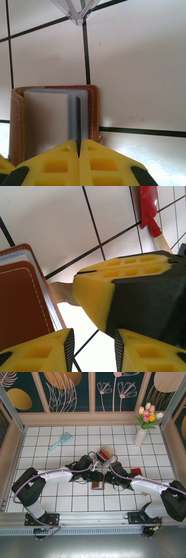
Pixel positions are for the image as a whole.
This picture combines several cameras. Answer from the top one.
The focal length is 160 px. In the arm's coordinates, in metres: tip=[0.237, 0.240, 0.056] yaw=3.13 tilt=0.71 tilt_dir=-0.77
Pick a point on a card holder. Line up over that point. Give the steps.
Card holder: at (53, 112)
Going straight down, the gripper lands at: (108, 131)
Gap right in the image ≈ -0.036 m
Gap up in the image ≈ 0.017 m
Image right, in the arm's axes = (cos(yaw), sin(yaw)) = (cos(3.13), sin(3.13)) = (-1.000, 0.012)
Image up, in the arm's axes = (-sin(yaw), cos(yaw)) = (-0.012, -1.000)
Move = gap right × image right + gap up × image up = -0.036 × (-1.000, 0.012) + 0.017 × (-0.012, -1.000) = (0.036, -0.017) m
Target = tip + move = (0.237, 0.240) + (0.036, -0.017) = (0.273, 0.223) m
Distance to move = √(0.036² + (-0.017)²) = 0.040 m
Already lined up (within 0.02 m)? 0.040 ≥ 0.02, so no
